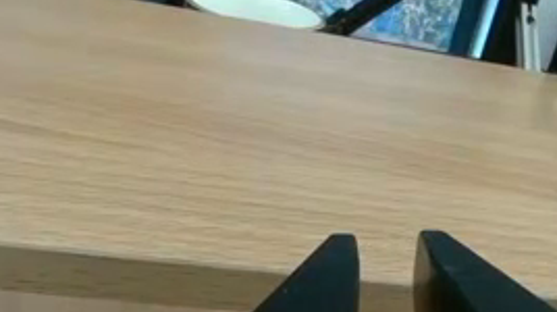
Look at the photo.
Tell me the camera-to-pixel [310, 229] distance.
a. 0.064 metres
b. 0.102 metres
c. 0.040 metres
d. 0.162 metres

d

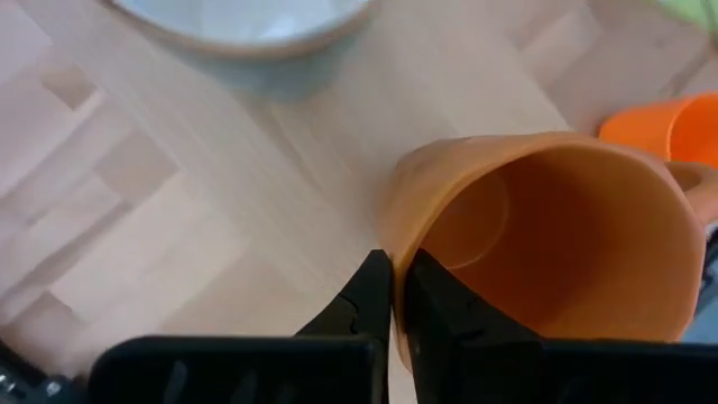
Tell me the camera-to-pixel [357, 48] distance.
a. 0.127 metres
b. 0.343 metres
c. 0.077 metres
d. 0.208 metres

d

